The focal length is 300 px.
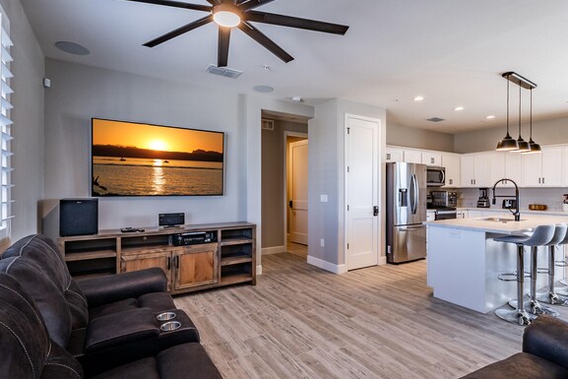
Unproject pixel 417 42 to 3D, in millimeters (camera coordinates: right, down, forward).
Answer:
(1299, -1421, 2924)

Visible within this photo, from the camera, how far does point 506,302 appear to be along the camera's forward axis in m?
3.30

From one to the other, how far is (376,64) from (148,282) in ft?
10.5

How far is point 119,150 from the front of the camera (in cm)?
354

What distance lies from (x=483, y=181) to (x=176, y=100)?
6531mm

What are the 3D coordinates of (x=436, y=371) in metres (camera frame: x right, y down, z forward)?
(1.07, 1.28, 2.07)

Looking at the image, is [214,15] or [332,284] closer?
[214,15]

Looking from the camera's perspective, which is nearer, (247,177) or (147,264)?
(147,264)

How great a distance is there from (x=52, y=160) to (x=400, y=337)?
3981 millimetres

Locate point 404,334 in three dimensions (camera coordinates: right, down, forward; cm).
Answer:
(106, 128, 262)

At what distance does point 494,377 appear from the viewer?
45.7 inches

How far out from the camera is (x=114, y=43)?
117 inches

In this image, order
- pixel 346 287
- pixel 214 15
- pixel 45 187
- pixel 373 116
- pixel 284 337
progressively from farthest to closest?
pixel 373 116 → pixel 346 287 → pixel 45 187 → pixel 284 337 → pixel 214 15

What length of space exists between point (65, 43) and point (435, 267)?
15.1ft

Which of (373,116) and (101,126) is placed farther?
(373,116)

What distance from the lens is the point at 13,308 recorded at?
94 cm

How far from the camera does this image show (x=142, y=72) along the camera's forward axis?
3.72 meters

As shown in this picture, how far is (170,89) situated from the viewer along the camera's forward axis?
13.2 ft

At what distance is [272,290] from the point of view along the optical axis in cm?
379

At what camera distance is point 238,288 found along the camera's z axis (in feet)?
12.7

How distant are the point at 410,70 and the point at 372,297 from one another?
9.04 feet

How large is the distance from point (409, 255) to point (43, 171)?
5388mm

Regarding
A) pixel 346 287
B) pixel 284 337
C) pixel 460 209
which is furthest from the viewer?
pixel 460 209
